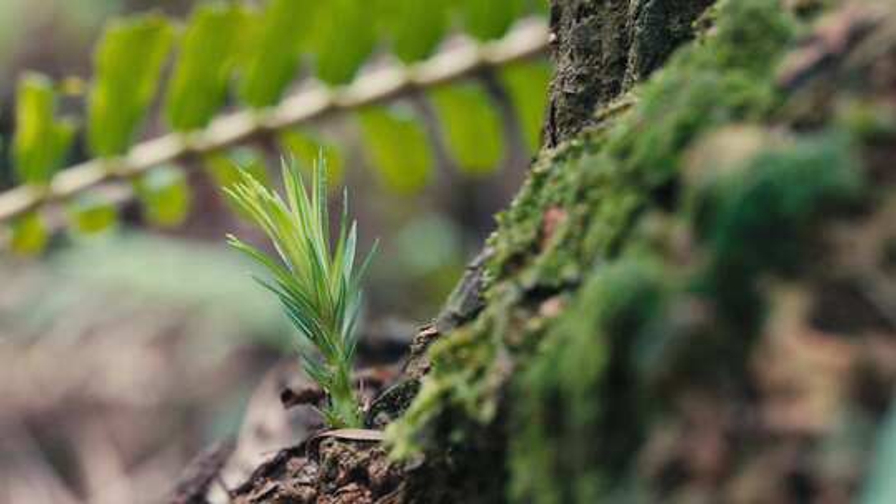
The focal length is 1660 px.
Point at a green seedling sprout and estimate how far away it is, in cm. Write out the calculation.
Position in the image: (311, 279)
Edges: (284, 163), (354, 425)
Size in pixels = √((354 - 284)² + (425 - 163)²) = 271 px
Physical size ≈ 6.3 cm
Distance = focal length × physical size / size in pixels = 1660 × 6.3 / 271 = 38.6 cm
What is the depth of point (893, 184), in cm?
28.4
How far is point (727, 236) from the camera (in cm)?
28.3
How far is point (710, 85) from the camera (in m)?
0.307
